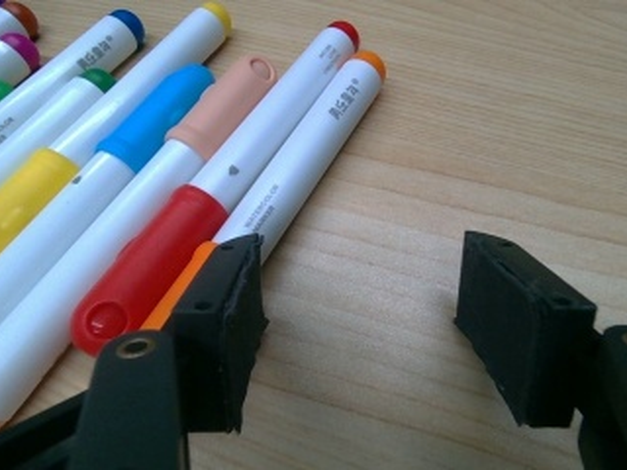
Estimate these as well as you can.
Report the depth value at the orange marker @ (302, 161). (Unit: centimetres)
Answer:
The camera is 12 centimetres from the orange marker @ (302, 161).
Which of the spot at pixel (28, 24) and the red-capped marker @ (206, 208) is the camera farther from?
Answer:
The spot at pixel (28, 24) is more distant.
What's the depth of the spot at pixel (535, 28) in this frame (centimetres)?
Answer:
17 centimetres, roughly.
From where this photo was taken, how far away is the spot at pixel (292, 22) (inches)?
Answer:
Around 7 inches.
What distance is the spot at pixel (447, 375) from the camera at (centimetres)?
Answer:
The depth is 10 centimetres.
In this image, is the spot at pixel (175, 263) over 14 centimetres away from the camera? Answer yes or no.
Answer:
no
